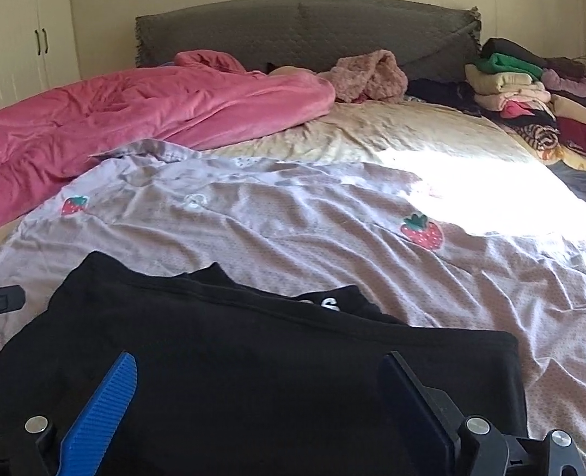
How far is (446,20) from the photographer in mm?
1494

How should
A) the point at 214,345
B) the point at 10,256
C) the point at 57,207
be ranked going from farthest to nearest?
the point at 57,207, the point at 10,256, the point at 214,345

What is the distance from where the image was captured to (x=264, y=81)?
974 millimetres

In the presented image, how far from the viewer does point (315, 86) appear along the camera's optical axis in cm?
106.2

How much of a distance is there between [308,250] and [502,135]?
3.518ft

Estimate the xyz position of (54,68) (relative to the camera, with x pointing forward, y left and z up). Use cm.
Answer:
(185.4, 177.4, 137.6)

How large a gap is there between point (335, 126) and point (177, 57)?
0.717m

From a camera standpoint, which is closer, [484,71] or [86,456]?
[86,456]

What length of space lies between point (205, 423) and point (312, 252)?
0.748ft

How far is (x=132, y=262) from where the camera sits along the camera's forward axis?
0.360 m

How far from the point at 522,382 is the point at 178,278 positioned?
1.039 feet

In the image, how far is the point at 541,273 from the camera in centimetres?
31.8

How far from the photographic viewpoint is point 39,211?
0.485 meters

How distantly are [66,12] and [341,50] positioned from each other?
2.197 metres

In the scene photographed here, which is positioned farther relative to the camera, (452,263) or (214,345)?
(452,263)

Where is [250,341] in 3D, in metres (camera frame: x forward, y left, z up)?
(0.243, 0.032, -0.078)

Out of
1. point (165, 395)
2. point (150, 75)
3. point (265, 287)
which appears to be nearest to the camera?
point (165, 395)

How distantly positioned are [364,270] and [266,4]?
1.980 meters

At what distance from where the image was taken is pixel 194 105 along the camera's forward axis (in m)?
0.801

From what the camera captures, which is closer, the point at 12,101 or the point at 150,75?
the point at 150,75

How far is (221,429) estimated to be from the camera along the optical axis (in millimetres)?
182

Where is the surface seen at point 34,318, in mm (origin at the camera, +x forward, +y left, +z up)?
(243, 246, -73)

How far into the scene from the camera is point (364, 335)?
251mm
